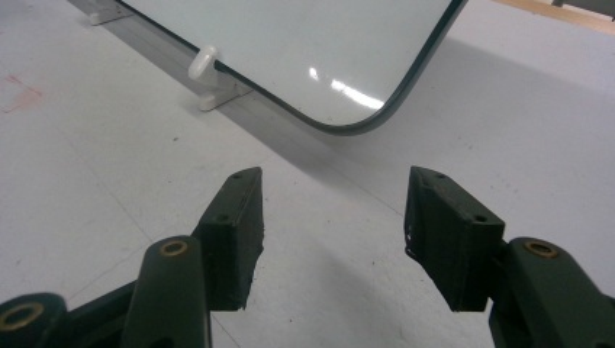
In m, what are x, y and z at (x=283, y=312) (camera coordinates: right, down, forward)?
(-0.009, 0.056, 0.126)

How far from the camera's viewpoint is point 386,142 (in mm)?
190

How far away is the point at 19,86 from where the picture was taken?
0.717 feet

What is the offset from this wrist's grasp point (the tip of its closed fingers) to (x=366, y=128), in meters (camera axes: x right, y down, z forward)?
(0.019, -0.027, 0.033)

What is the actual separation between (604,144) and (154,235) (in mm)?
265

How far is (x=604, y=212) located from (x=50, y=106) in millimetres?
332

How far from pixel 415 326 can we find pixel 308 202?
73 millimetres

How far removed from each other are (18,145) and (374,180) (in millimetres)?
206

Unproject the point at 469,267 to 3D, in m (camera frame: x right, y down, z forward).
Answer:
(0.036, 0.021, 0.070)

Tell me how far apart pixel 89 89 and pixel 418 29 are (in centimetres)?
21.7

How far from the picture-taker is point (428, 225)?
0.084 meters

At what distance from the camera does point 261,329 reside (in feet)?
0.399

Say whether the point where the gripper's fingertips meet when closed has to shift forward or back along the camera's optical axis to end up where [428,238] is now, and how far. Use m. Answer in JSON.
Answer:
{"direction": "back", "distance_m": 0.028}

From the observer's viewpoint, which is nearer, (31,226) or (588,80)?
(31,226)

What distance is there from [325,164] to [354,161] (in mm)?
17

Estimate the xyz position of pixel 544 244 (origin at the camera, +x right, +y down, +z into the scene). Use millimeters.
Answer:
(51, 15, 67)

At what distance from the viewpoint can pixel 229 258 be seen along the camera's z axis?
71 millimetres

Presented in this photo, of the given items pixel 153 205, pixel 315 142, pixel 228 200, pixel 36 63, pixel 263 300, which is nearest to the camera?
pixel 228 200

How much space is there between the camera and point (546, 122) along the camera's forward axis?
20.7 centimetres

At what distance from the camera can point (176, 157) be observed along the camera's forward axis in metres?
0.179

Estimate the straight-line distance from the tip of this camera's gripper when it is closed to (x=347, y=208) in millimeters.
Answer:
49

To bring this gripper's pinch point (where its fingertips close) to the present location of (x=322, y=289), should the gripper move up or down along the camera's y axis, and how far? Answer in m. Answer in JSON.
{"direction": "down", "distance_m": 0.042}

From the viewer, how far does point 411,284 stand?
0.441ft

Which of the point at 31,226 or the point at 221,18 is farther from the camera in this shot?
the point at 221,18

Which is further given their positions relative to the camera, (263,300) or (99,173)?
(99,173)

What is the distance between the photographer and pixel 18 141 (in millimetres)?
185

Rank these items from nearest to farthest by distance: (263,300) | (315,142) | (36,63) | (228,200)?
1. (228,200)
2. (263,300)
3. (315,142)
4. (36,63)
